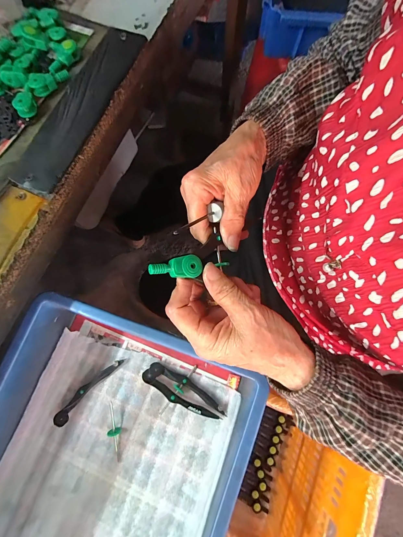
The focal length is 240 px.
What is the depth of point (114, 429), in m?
0.30
